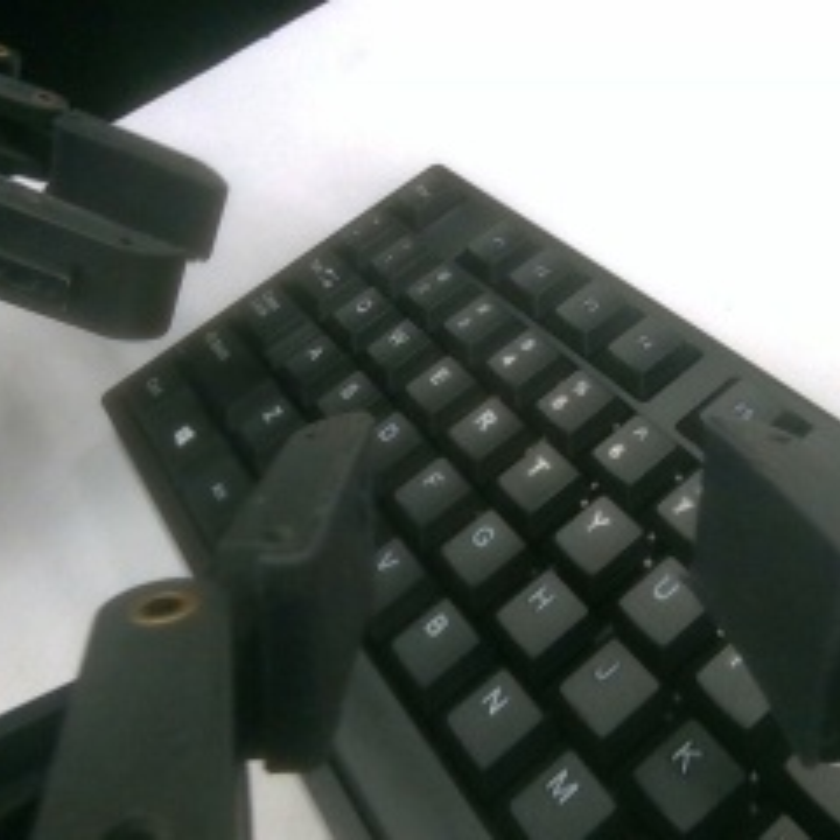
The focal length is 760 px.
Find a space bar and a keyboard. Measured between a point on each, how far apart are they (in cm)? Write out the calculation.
Space bar: at (390, 768), depth ~ 13.7 cm
Keyboard: at (558, 715), depth ~ 13.7 cm
Difference in the image plane ~ 3.2 cm
Depth difference = 13.7 - 13.7 = 0.0 cm
Distance = sqrt(difference in the image plane**2 + depth difference**2) = sqrt(3.2**2 + 0.0**2) = 3.2 cm
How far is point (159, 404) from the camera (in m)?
0.208
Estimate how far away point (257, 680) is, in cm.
6.4
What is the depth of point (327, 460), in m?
0.075
